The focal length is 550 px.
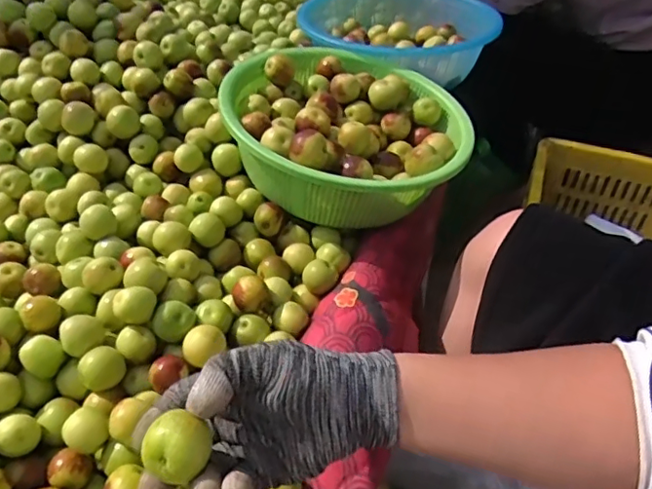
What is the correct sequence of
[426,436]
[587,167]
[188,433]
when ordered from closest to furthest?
[188,433], [426,436], [587,167]

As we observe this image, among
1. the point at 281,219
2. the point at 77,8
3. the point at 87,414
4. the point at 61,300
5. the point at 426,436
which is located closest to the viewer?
the point at 426,436

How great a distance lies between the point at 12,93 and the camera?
2.222 ft

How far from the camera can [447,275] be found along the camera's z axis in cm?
111.8

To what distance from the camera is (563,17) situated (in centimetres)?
93.6

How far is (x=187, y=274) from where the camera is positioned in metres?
0.517

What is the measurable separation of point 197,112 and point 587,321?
0.466 meters

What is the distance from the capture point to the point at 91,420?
1.345 feet

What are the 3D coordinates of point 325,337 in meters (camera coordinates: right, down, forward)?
(-0.001, 0.079, 0.470)

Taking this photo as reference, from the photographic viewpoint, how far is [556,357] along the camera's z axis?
0.354 m

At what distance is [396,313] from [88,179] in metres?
0.362

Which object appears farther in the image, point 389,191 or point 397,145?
point 397,145

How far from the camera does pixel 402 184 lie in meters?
0.507

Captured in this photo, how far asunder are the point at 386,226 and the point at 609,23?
635mm

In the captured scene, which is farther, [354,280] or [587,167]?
[587,167]

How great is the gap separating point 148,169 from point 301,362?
40.6 centimetres

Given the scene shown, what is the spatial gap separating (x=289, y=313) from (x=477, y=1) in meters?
0.668

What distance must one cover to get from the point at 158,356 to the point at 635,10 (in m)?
0.896

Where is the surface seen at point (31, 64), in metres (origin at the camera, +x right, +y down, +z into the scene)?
(-0.361, -0.221, 0.678)

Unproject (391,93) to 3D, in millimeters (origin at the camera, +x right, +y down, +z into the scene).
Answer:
(78, -180, 658)

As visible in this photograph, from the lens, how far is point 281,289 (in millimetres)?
528

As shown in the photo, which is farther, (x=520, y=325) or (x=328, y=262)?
(x=328, y=262)

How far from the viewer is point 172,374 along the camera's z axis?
44.2 centimetres
